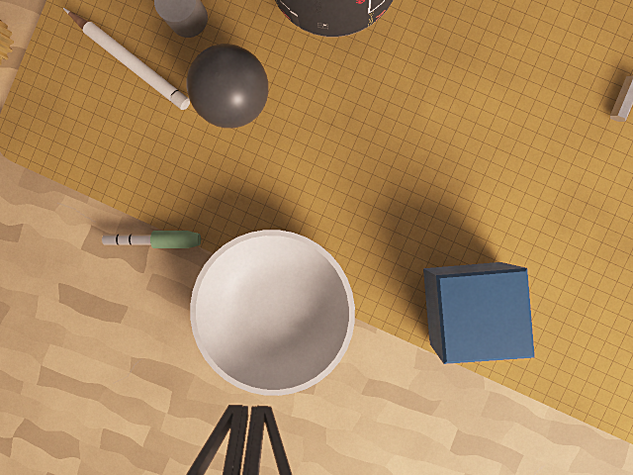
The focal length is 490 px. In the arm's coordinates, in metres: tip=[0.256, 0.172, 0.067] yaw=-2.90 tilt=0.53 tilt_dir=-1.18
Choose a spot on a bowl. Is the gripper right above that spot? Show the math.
Bowl: pixel (272, 313)
Going straight down, the gripper lands at: (305, 307)
Error right in the image ≈ -0.019 m
Error up in the image ≈ -0.005 m
Image right, in the arm's axes = (cos(yaw), sin(yaw)) = (cos(-2.90), sin(-2.90)) = (-0.971, -0.239)
Image up, in the arm's axes = (-sin(yaw), cos(yaw)) = (0.239, -0.971)
Move = error right × image right + error up × image up = -0.019 × (-0.971, -0.239) + (-0.005) × (0.239, -0.971) = (0.017, 0.009) m
Target = tip + move = (0.256, 0.172) + (0.017, 0.009) = (0.273, 0.181) m
Distance to move = √(0.017² + 0.009²) = 0.019 m
Lined up (within 0.02 m)? 0.019 < 0.02, so yes
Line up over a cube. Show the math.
Cube: pixel (479, 313)
Going straight down, the gripper lands at: (305, 307)
Error right in the image ≈ 0.085 m
Error up in the image ≈ 0.008 m
Image right, in the arm's axes = (cos(yaw), sin(yaw)) = (cos(-2.90), sin(-2.90)) = (-0.971, -0.239)
Image up, in the arm's axes = (-sin(yaw), cos(yaw)) = (0.239, -0.971)
Move = error right × image right + error up × image up = 0.085 × (-0.971, -0.239) + 0.008 × (0.239, -0.971) = (-0.081, -0.028) m
Target = tip + move = (0.256, 0.172) + (-0.081, -0.028) = (0.175, 0.144) m
Distance to move = √((-0.081)² + (-0.028)²) = 0.086 m
Lined up before the move (within 0.02 m)? 0.086 ≥ 0.02, so no
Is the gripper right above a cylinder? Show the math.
Cylinder: pixel (183, 16)
Going straight down, the gripper lands at: (305, 307)
Error right in the image ≈ -0.070 m
Error up in the image ≈ 0.154 m
Image right, in the arm's axes = (cos(yaw), sin(yaw)) = (cos(-2.90), sin(-2.90)) = (-0.971, -0.239)
Image up, in the arm's axes = (-sin(yaw), cos(yaw)) = (0.239, -0.971)
Move = error right × image right + error up × image up = -0.070 × (-0.971, -0.239) + 0.154 × (0.239, -0.971) = (0.105, -0.133) m
Target = tip + move = (0.256, 0.172) + (0.105, -0.133) = (0.361, 0.039) m
Distance to move = √(0.105² + (-0.133)²) = 0.169 m
Lined up (within 0.02 m)? 0.169 ≥ 0.02, so no
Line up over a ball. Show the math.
Ball: pixel (227, 85)
Going straight down, the gripper lands at: (305, 307)
Error right in the image ≈ -0.039 m
Error up in the image ≈ 0.113 m
Image right, in the arm's axes = (cos(yaw), sin(yaw)) = (cos(-2.90), sin(-2.90)) = (-0.971, -0.239)
Image up, in the arm's axes = (-sin(yaw), cos(yaw)) = (0.239, -0.971)
Move = error right × image right + error up × image up = -0.039 × (-0.971, -0.239) + 0.113 × (0.239, -0.971) = (0.065, -0.100) m
Target = tip + move = (0.256, 0.172) + (0.065, -0.100) = (0.321, 0.072) m
Distance to move = √(0.065² + (-0.100)²) = 0.119 m
Lined up before the move (within 0.02 m)? 0.119 ≥ 0.02, so no
